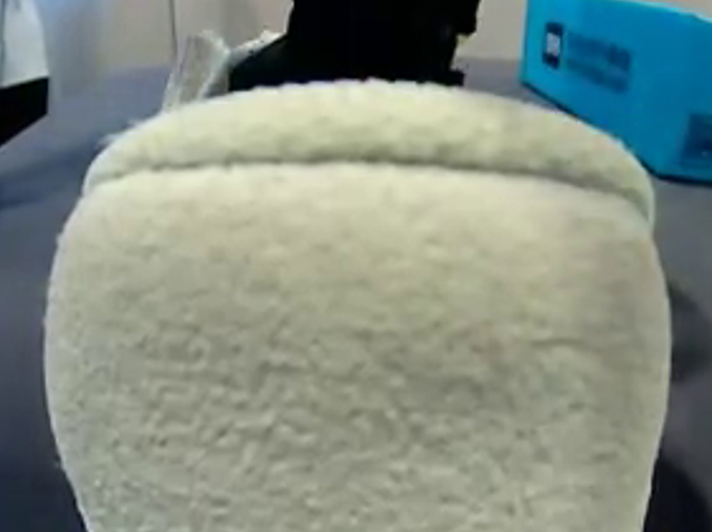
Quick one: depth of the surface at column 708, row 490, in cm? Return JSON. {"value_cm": 13.7}
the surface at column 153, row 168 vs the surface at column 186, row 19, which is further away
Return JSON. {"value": "surface at column 186, row 19"}
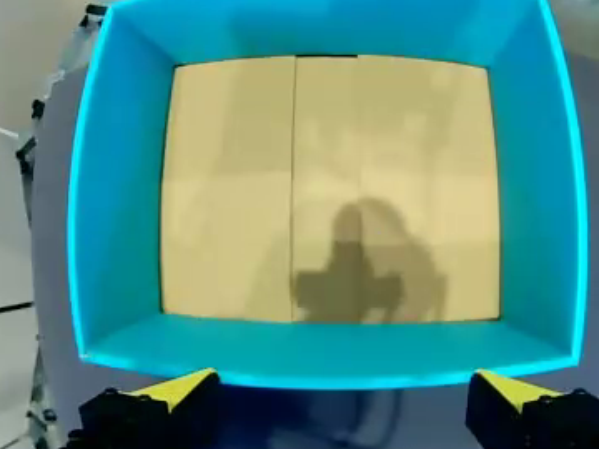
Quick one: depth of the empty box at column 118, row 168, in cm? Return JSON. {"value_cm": 28.5}
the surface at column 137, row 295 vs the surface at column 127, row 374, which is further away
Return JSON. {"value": "surface at column 127, row 374"}
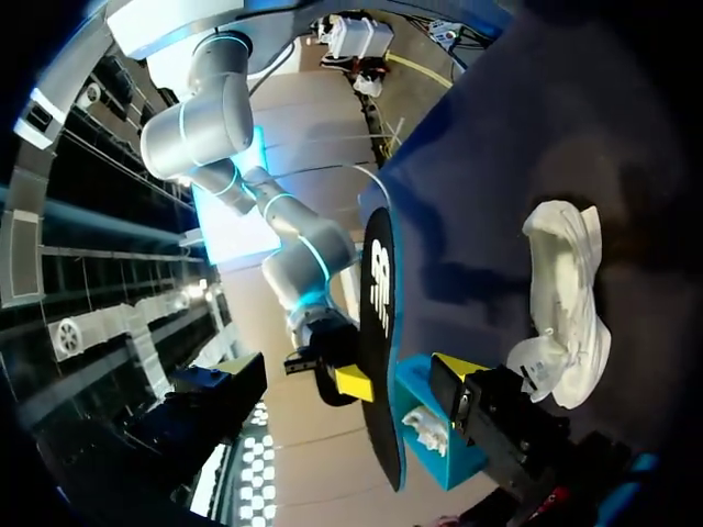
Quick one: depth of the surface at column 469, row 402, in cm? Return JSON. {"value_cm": 6.5}
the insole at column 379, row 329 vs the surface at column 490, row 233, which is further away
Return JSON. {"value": "surface at column 490, row 233"}
